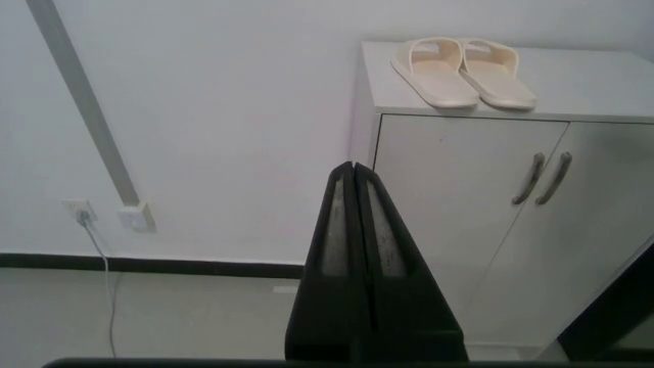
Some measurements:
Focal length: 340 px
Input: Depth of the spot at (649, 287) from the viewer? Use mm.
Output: approx. 612 mm
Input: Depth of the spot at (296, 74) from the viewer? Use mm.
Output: approx. 594 mm
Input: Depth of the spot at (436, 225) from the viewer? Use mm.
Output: approx. 478 mm
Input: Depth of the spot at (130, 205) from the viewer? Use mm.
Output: approx. 769 mm
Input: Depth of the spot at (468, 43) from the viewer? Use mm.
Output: approx. 418 mm
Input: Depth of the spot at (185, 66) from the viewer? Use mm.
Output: approx. 584 mm
